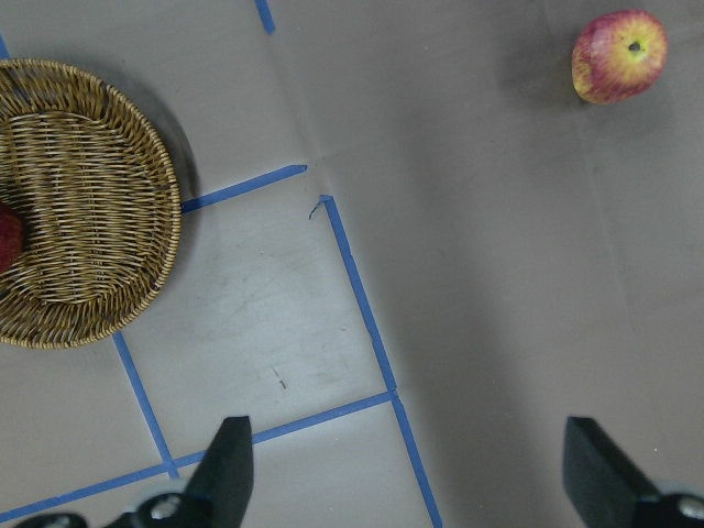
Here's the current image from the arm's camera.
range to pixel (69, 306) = 48.5 cm
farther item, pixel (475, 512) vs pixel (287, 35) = pixel (475, 512)
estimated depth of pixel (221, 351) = 50.1 cm
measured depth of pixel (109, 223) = 47.4 cm
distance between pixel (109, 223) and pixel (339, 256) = 21.5 cm
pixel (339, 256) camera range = 48.5 cm
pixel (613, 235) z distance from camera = 48.3 cm
